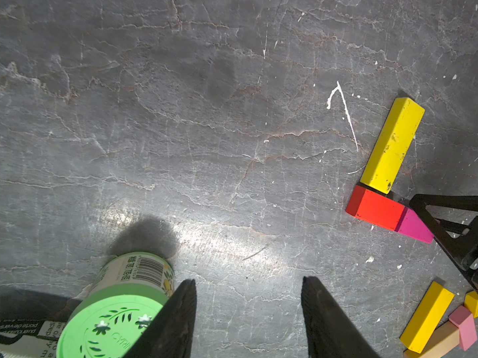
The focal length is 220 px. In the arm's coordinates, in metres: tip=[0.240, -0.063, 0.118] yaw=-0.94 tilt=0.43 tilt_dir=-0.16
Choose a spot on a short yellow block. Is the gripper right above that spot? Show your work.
Short yellow block: at (477, 305)
Going straight down, the gripper lands at: (212, 210)
Offset right in the image: about 0.376 m
Offset up in the image: about -0.175 m
Image right, in the arm's axes = (cos(yaw), sin(yaw)) = (cos(-0.94), sin(-0.94)) = (0.590, -0.808)
Image up, in the arm's axes = (-sin(yaw), cos(yaw)) = (0.808, 0.590)
Move = offset right * image right + offset up * image up = 0.376 * (0.590, -0.808) + (-0.175) * (0.808, 0.590) = (0.080, -0.407) m
New position = tip + move = (0.240, -0.063) + (0.080, -0.407) = (0.320, -0.470) m
Distance to move = sqrt(0.080^2 + (-0.407)^2) = 0.415 m
Lined up (within 0.02 m)? 0.415 >= 0.02, so no
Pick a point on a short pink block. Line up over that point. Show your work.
Short pink block: at (461, 318)
Going straight down, the gripper lands at: (212, 210)
Offset right in the image: about 0.353 m
Offset up in the image: about -0.193 m
Image right, in the arm's axes = (cos(yaw), sin(yaw)) = (cos(-0.94), sin(-0.94)) = (0.590, -0.808)
Image up, in the arm's axes = (-sin(yaw), cos(yaw)) = (0.808, 0.590)
Move = offset right * image right + offset up * image up = 0.353 * (0.590, -0.808) + (-0.193) * (0.808, 0.590) = (0.052, -0.399) m
New position = tip + move = (0.240, -0.063) + (0.052, -0.399) = (0.292, -0.462) m
Distance to move = sqrt(0.052^2 + (-0.399)^2) = 0.402 m
Lined up before moving (within 0.02 m)? 0.402 >= 0.02, so no
